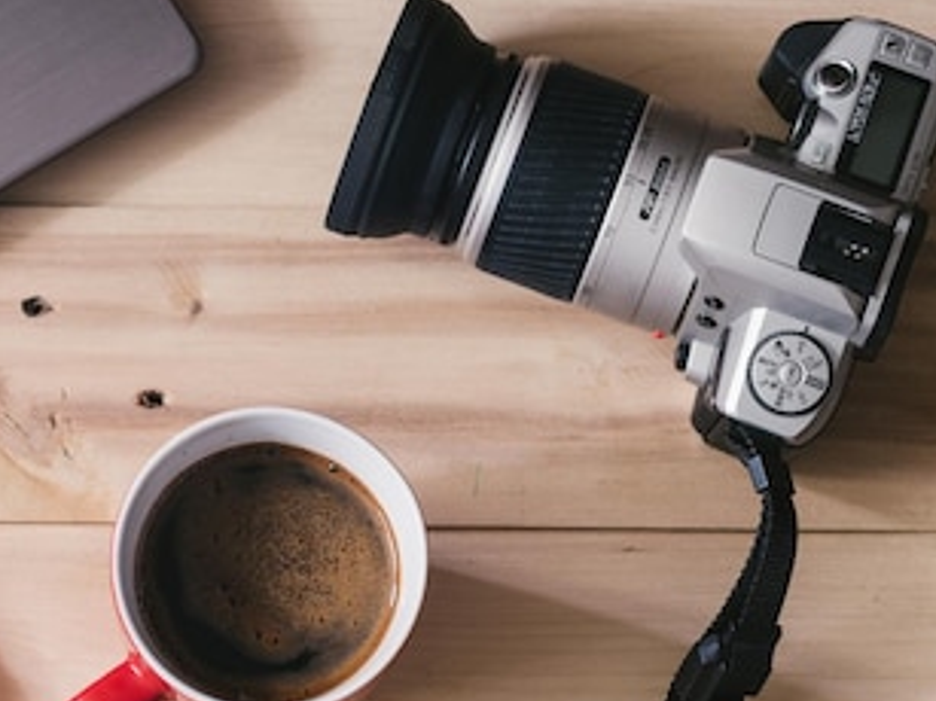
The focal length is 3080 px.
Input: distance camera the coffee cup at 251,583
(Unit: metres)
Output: 0.888
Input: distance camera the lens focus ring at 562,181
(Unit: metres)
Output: 0.870
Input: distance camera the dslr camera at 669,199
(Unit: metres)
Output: 0.867
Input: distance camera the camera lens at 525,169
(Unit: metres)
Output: 0.871
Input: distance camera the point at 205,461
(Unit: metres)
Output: 0.879
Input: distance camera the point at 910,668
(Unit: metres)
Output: 0.902
